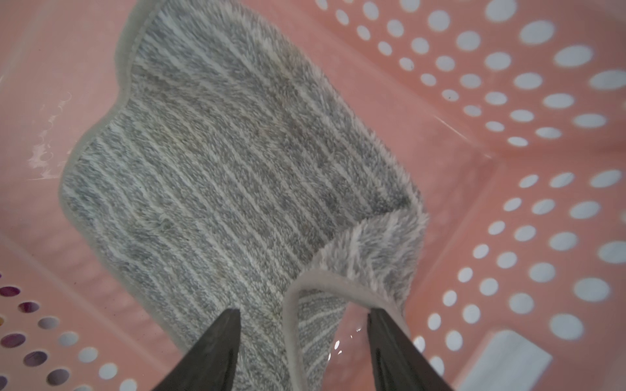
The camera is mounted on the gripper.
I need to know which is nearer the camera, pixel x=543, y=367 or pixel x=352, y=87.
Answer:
Pixel x=543, y=367
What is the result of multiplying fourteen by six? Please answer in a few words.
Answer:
Eighty-four
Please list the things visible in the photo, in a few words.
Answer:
Grey striped cloth, pink perforated basket, dark gripper fingers
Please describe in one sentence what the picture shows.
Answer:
A grey striped cloth with a folded corner lies inside a pink plastic basket with round holes, while two dark gripper fingers are visible at the bottom edge.
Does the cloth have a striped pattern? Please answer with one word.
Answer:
Yes
